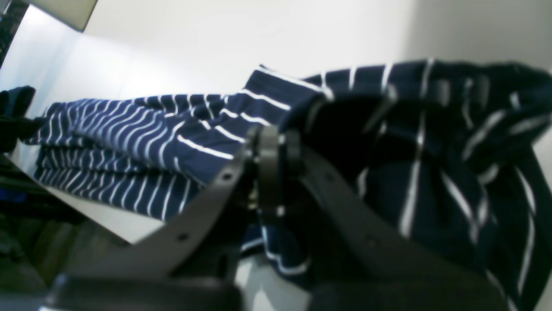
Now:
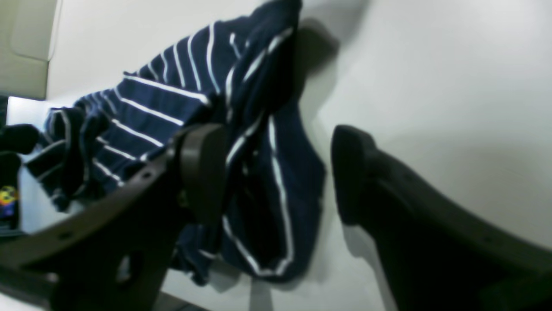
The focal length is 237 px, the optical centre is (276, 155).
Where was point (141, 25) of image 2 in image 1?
[249, 23]
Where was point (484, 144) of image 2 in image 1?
out of view
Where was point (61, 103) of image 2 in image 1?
[110, 47]
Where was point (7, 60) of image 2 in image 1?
out of view
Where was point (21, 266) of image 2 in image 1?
on the gripper
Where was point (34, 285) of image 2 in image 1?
on the gripper
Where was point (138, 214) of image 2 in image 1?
on the gripper
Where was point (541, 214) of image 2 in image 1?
out of view
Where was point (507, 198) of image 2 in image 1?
out of view
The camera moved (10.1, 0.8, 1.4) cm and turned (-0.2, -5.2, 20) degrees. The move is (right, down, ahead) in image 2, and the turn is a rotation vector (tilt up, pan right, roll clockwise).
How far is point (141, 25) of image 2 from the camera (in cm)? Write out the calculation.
Match in image 1: (249, 23)
Lens distortion: small
With the camera's turn undone = (249, 23) rotated by (0.2, 5.2, -20) degrees = (227, 37)
Shift in x = 227 - 141 = 86 px
Pixels from centre = 227 - 276 = -49 px
Depth = (focal length * move right - pixels from centre * move ahead) / shift = (237 * 10.1 - (-49) * 1.4) / 86 = (2393.7 - (-68.6)) / 86 = 2462.3 / 86 = 28.6 cm
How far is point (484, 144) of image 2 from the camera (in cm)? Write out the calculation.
Match in image 1: out of view, so can't triangulate
Estimated depth ≈ 10.3 cm
